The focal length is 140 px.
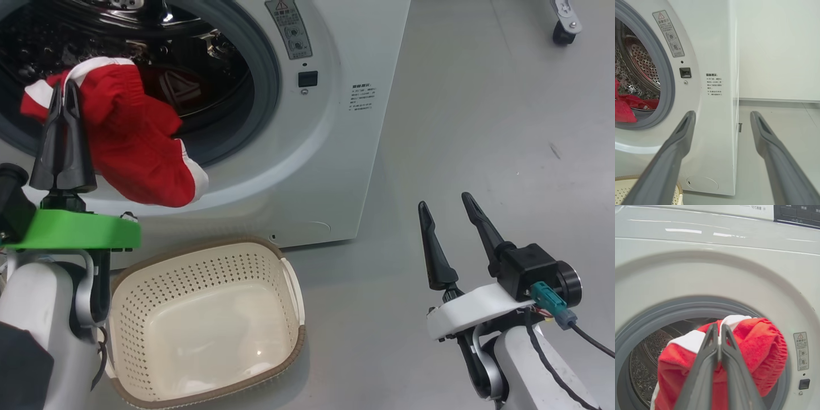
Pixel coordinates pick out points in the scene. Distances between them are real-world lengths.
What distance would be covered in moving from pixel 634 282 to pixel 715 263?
0.366 ft

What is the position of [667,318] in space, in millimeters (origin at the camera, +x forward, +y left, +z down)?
(202, 72, 17)

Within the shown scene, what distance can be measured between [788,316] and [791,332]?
32 millimetres

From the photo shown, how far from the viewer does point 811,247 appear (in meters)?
0.200

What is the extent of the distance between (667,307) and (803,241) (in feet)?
0.709

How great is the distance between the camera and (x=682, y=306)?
0.202 metres

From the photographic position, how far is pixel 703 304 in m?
0.205

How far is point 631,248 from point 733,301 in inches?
5.82

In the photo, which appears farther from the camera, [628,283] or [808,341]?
[808,341]

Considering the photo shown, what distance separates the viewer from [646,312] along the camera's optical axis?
198 millimetres

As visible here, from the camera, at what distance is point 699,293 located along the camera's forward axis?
0.201m

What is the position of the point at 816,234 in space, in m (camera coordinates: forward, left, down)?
(0.199, -0.146, -0.107)

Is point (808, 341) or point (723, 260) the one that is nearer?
point (723, 260)

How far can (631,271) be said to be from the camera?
0.182m

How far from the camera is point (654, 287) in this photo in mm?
192

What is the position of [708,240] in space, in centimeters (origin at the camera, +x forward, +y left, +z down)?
(18.2, 1.1, -8.5)

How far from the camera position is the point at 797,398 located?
258 millimetres

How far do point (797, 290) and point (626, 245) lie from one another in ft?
0.788

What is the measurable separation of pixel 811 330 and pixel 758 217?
202 mm

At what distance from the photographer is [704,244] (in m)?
0.182
